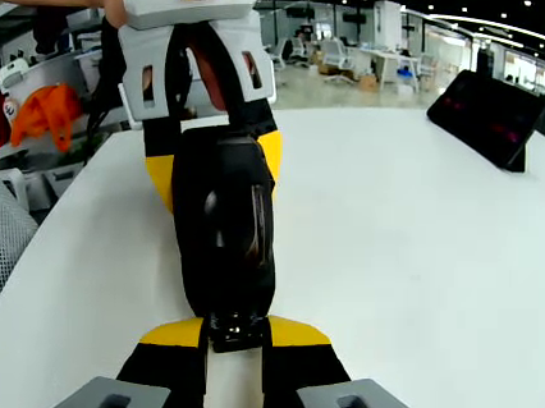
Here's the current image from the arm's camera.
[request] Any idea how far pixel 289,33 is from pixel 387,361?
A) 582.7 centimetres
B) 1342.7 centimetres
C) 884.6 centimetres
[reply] A) 582.7 centimetres
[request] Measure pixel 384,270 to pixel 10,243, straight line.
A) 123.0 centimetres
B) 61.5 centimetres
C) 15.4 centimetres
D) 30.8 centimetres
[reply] D) 30.8 centimetres
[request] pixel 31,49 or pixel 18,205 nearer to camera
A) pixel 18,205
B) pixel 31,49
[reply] A) pixel 18,205
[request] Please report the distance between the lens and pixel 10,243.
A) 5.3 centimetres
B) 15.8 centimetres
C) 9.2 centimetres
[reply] B) 15.8 centimetres
